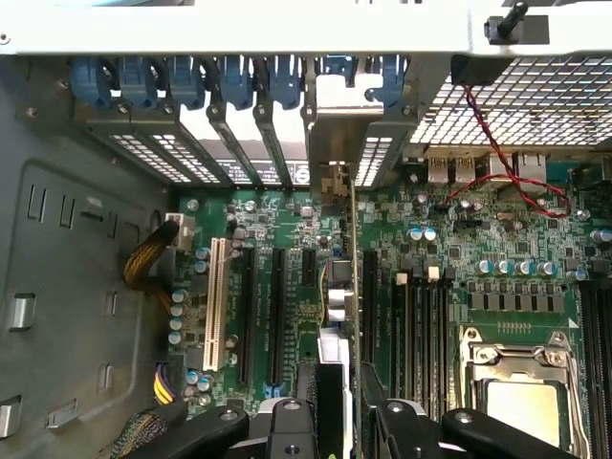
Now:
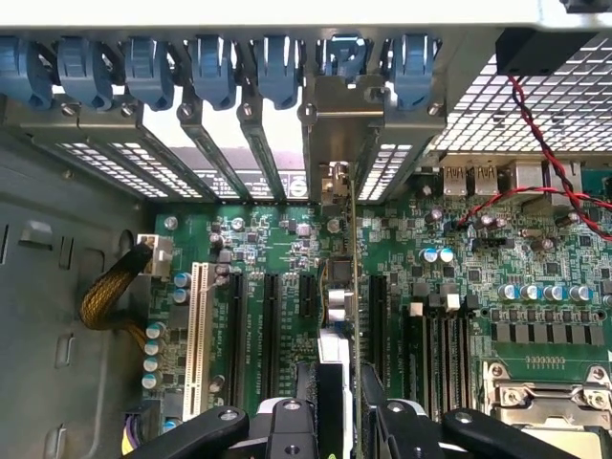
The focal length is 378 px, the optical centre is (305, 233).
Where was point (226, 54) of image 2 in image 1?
[245, 68]
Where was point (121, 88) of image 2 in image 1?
[163, 92]
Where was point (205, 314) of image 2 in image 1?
[222, 281]
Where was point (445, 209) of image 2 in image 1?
[430, 195]
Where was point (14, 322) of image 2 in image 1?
[78, 275]
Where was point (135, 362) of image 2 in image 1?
[162, 322]
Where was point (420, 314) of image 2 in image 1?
[404, 282]
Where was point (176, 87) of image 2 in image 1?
[206, 92]
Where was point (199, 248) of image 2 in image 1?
[216, 226]
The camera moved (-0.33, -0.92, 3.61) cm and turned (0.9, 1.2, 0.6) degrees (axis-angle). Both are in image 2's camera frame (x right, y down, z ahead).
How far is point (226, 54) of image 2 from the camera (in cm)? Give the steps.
Same point in image 1: (245, 68)
Lens distortion: small
Corrected for the turn = (245, 68) rotated by (-0.9, -1.2, -0.6) degrees = (236, 75)
Parallax in y = 75 - 54 = 21 px
Pixels from centre = 75 - 233 = -158 px
Depth = (focal length * move down - pixels from centre * move ahead) / parallax = (378 * (-0.92) - (-158) * 3.61) / 21 = (-347.76 - (-570.38)) / 21 = 222.62 / 21 = 10.6 cm
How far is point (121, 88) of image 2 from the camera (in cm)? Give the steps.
Same point in image 1: (163, 92)
Lens distortion: small
Corrected for the turn = (163, 92) rotated by (-0.9, -1.2, -0.6) degrees = (153, 99)
Parallax in x = 153 - 121 = 32 px
Pixels from centre = 153 - 305 = -152 px
Depth = (focal length * move right - pixels from centre * move ahead) / parallax = (378 * (-0.33) - (-152) * 3.61) / 32 = (-124.74 - (-548.72)) / 32 = 423.98 / 32 = 13.2 cm
